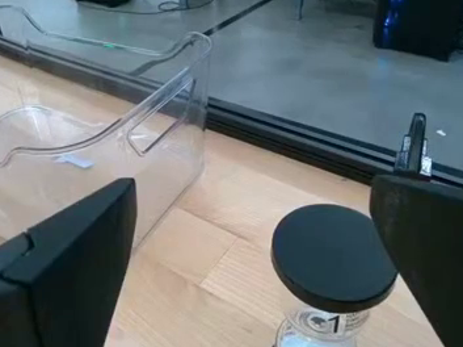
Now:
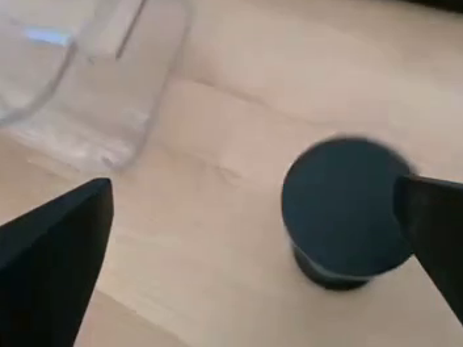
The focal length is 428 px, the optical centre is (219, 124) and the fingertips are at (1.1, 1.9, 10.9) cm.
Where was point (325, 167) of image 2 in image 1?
[308, 226]
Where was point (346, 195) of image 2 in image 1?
[322, 243]
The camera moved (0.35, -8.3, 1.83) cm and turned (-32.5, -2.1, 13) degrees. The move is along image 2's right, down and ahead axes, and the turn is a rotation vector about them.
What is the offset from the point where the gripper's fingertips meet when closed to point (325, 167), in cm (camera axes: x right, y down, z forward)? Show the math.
Same point in image 1: (308, 226)
Lens distortion: small
Without the rotation = (308, 226) rotated by (32.5, 2.1, -13) degrees = (322, -49)
Shift in y = -49 - 167 = -216 px
Pixels from centre = -49 - 124 = -173 px
Depth = (focal length × move down - pixels from centre × move ahead) / shift = (428 × (-8.3) - (-173) × 1.83) / (-216) = (-3552.4 - (-316.59)) / (-216) = -3235.81 / (-216) = 15.0 cm
Right of the camera = (x - centre x) × depth / focal length = (325 - 219) × 15.0 / 428 = 3.7 cm
Down from the camera = (y - centre y) × depth / focal length = (167 - 124) × 15.0 / 428 = 1.5 cm
From the fingertips = (right, down, depth) - fingertips = (3.7, 1.5, 15.0) - (1.1, 1.9, 10.9) = (2.6, -0.4, 4.1) cm
Between the fingers? no
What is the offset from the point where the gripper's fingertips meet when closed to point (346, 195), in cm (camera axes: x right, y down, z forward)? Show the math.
Same point in image 1: (322, 243)
Lens distortion: small
Without the rotation = (322, 243) rotated by (32.5, 2.1, -13) degrees = (338, -34)
Shift in y = -34 - 195 = -229 px
Pixels from centre = -34 - 124 = -158 px
Depth = (focal length × move down - pixels from centre × move ahead) / shift = (428 × (-8.3) - (-158) × 1.83) / (-229) = (-3552.4 - (-289.14)) / (-229) = -3263.26 / (-229) = 14.3 cm
Right of the camera = (x - centre x) × depth / focal length = (346 - 219) × 14.3 / 428 = 4.2 cm
Down from the camera = (y - centre y) × depth / focal length = (195 - 124) × 14.3 / 428 = 2.4 cm
From the fingertips = (right, down, depth) - fingertips = (4.2, 2.4, 14.3) - (1.1, 1.9, 10.9) = (3.1, 0.5, 3.4) cm
Between the fingers? no
